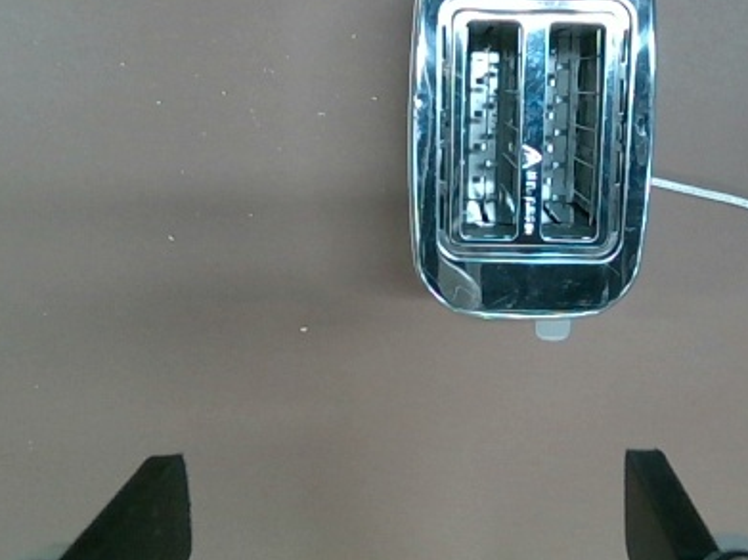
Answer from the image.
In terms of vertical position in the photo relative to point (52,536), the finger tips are further up.
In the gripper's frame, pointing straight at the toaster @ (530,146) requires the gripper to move up.
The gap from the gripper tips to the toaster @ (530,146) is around 32.4 cm.
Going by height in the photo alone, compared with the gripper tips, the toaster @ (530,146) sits higher.
